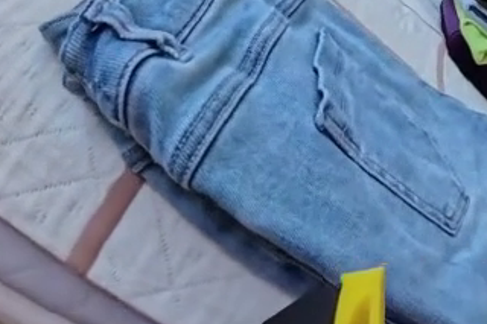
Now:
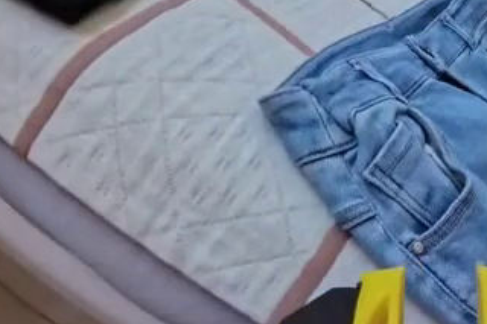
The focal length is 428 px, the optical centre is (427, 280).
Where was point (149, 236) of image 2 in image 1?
out of view
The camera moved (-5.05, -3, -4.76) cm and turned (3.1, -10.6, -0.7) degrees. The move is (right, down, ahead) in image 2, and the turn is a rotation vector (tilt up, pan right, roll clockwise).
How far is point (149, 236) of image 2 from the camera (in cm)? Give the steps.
In image 1: out of view, so can't triangulate
Estimated depth ≈ 22.5 cm
